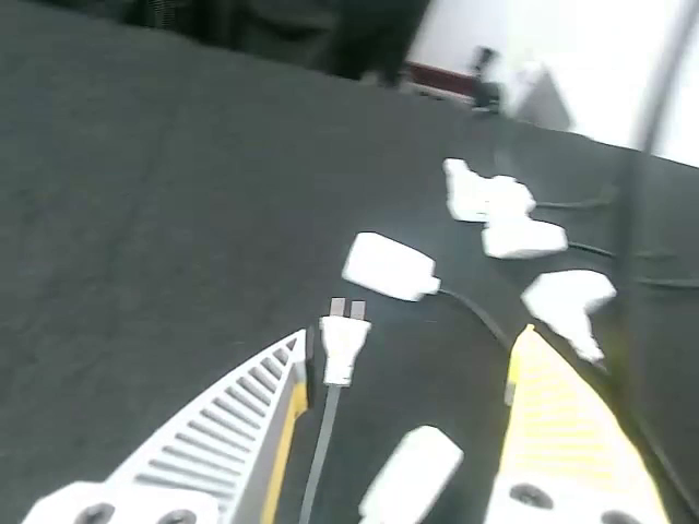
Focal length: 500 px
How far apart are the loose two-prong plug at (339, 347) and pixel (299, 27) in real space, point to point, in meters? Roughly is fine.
0.35 m

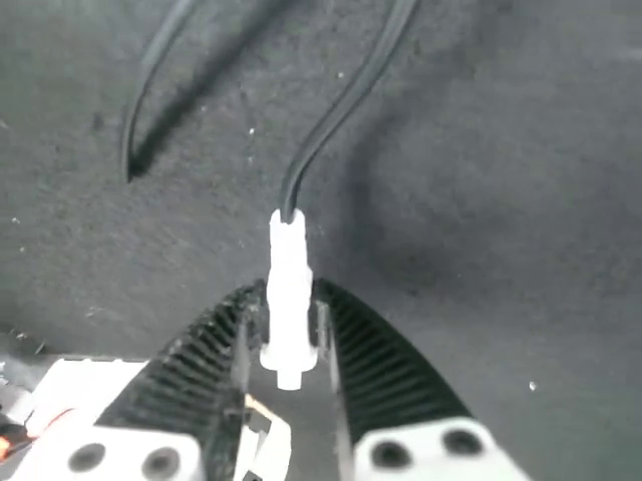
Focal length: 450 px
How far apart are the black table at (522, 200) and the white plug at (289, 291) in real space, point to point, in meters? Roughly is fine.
0.06 m

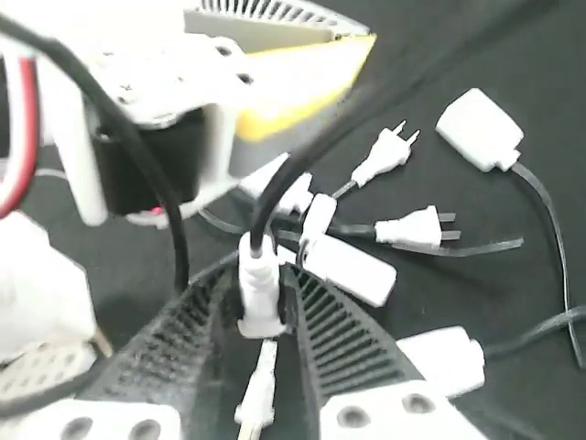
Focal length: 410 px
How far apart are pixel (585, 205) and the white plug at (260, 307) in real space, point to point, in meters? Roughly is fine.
0.26 m

